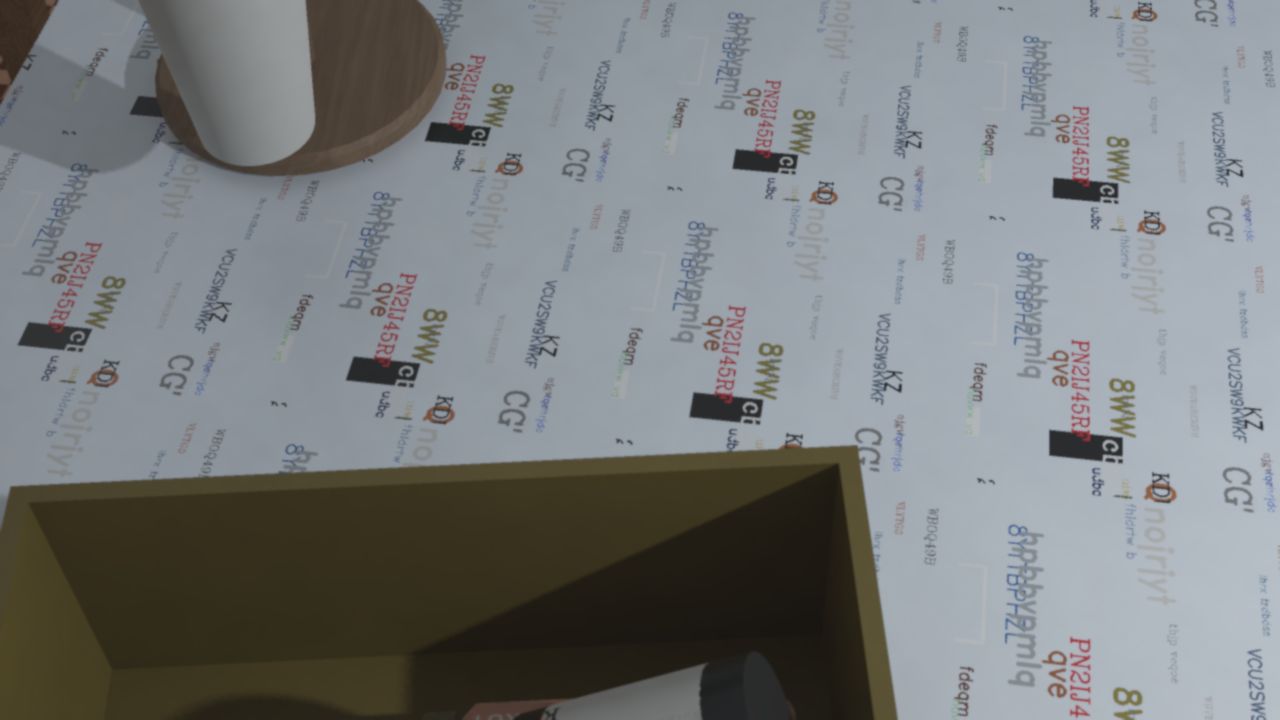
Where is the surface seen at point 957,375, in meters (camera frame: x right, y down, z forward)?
(0.143, 0.007, 0.810)

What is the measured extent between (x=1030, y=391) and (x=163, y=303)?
40.4 centimetres

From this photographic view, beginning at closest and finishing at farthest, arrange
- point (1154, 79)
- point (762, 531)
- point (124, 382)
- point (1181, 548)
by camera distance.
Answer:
1. point (762, 531)
2. point (1181, 548)
3. point (124, 382)
4. point (1154, 79)

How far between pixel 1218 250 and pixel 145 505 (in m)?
0.510

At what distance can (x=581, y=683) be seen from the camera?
712 millimetres

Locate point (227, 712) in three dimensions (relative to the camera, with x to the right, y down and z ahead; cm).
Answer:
(-16.2, 13.9, 70.8)

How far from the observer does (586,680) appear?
0.713m

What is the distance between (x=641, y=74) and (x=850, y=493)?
38.1cm

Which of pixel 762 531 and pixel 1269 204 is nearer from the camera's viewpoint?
pixel 762 531

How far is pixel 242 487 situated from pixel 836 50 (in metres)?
0.452

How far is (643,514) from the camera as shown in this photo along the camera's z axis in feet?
2.142

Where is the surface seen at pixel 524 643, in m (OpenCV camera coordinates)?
(-0.046, 0.113, 0.719)

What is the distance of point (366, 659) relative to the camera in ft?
2.368

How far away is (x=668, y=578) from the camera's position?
687 mm

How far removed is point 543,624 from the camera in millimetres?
709

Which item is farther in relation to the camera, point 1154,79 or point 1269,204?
point 1154,79

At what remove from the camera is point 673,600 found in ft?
2.293

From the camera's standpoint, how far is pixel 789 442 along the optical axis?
78.9cm

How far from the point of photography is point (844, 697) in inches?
25.66

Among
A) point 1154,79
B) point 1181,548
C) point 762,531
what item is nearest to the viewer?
point 762,531

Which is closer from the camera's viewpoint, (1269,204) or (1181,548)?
(1181,548)

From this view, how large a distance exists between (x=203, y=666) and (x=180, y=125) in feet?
1.018

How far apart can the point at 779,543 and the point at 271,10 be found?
1.027 ft
